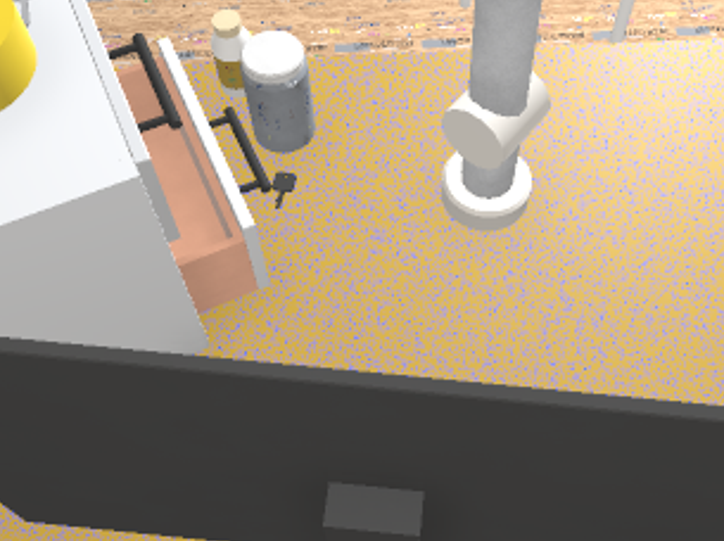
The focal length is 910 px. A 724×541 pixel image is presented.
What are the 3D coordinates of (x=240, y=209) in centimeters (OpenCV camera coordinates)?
(-10.6, -5.4, 80.8)

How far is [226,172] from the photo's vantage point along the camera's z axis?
32.61 inches

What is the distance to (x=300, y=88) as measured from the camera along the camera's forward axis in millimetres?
918

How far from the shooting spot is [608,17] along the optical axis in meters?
2.075

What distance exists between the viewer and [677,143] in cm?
98.9

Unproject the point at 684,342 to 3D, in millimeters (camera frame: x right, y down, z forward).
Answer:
(314, 70, 872)

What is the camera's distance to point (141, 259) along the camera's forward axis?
0.724 meters

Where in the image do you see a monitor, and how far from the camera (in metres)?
[376,471], 0.511 metres

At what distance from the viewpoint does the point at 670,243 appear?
0.927 meters

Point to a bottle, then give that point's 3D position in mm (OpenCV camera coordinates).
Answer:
(229,51), at (-142, -236, 975)

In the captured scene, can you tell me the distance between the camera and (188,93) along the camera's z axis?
0.875 metres

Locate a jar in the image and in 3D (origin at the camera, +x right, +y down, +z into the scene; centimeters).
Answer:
(278, 91), at (-8.2, -17.9, 90.4)

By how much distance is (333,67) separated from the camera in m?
1.058
